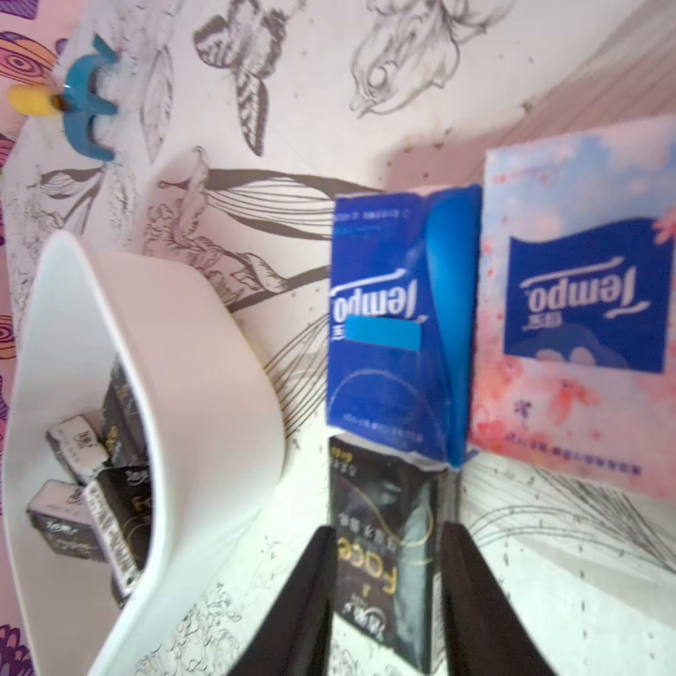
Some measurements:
The fingertips would come level with the pink floral tissue packet at <613, 226> after a forward move of 1.9 cm.
With respect to the gripper tips, the lateral displacement of the blue packet at <407, 240> is 0.4 cm to the right.
In image space, the end effector points at the pink floral tissue packet at <613, 226> after moving up.
Depth-wise, along the approach, the blue packet at <407, 240> lies in front of the fingers by 4.5 cm.
The up/down offset of the blue packet at <407, 240> from the tool axis, in the tool frame, is 6.1 cm up.
The horizontal offset in the image from the tool tip to the pink floral tissue packet at <613, 226> is 4.7 cm to the right.
